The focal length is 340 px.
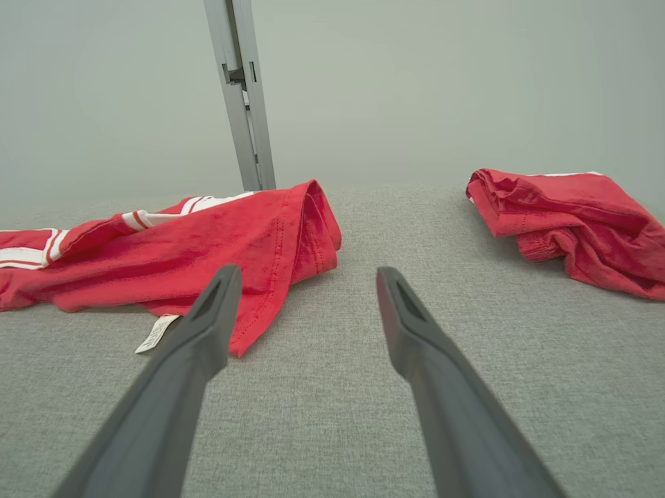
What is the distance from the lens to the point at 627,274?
268mm

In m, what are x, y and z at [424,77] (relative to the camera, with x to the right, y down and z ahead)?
(0.171, -0.321, 0.655)

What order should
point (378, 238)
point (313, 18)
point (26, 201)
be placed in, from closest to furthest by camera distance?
point (378, 238) → point (313, 18) → point (26, 201)

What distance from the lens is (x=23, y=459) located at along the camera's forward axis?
16.9cm

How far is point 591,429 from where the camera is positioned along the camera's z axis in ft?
0.606

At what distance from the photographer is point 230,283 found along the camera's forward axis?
0.309 feet

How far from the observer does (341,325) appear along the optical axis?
0.787 ft

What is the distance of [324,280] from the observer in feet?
0.909

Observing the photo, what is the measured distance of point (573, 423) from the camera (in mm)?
187

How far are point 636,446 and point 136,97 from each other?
835 mm

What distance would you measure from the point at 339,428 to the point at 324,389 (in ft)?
0.076

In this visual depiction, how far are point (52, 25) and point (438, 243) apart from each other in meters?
0.792

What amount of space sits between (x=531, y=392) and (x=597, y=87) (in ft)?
2.348

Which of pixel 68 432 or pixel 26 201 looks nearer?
pixel 68 432

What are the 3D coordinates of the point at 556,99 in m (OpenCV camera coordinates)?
(0.424, -0.283, 0.681)

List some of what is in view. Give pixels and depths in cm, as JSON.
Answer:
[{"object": "folded garment", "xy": [587, 221], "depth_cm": 26.6}]

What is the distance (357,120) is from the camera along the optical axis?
695 mm

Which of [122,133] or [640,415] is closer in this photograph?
[640,415]
